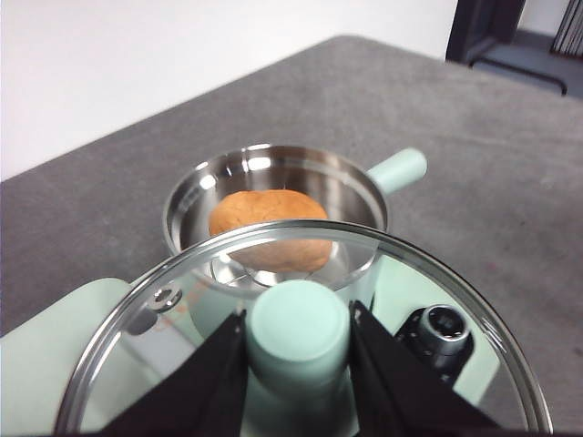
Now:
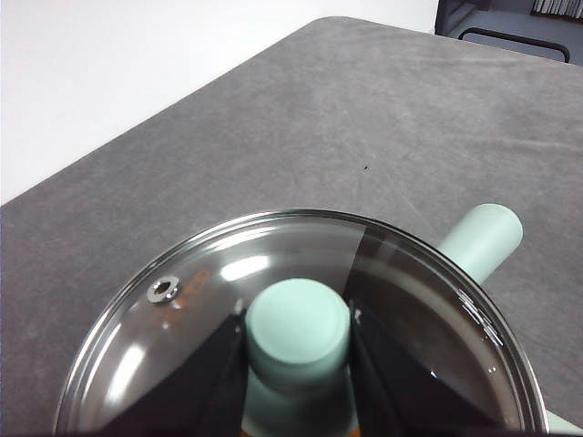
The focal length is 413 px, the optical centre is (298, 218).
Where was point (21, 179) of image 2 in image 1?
[99, 128]
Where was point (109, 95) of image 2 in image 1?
[168, 74]
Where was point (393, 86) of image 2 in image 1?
[387, 90]
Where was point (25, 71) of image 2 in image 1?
[114, 49]
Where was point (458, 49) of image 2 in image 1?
[445, 68]
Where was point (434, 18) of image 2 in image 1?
[446, 44]
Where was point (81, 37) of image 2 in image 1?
[155, 30]
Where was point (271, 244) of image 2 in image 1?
[271, 150]
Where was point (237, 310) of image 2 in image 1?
moved
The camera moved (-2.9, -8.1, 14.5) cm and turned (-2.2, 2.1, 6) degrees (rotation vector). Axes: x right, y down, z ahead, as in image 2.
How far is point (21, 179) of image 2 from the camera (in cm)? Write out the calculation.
Same point in image 1: (99, 128)
Lens distortion: small
With the camera's turn undone = (99, 128) rotated by (2.2, -2.1, -6) degrees = (69, 132)
Parallax in x = 69 - 21 = 48 px
Pixels from centre = 69 - 298 = -229 px
Depth = (focal length * move right - pixels from centre * move ahead) / parallax = (413 * (-2.9) - (-229) * 14.5) / 48 = (-1197.7 - (-3320.5)) / 48 = 2122.8 / 48 = 44.2 cm
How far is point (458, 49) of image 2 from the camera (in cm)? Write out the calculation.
Same point in image 1: (445, 68)
Lens distortion: small
With the camera's turn undone = (445, 68) rotated by (2.2, -2.1, -6) degrees = (413, 38)
Parallax in x = 413 - 458 = -45 px
Pixels from centre = 413 - 298 = 115 px
Depth = (focal length * move right - pixels from centre * move ahead) / parallax = (413 * (-2.9) - 115 * 14.5) / (-45) = (-1197.7 - 1667.5) / (-45) = -2865.2 / (-45) = 63.7 cm
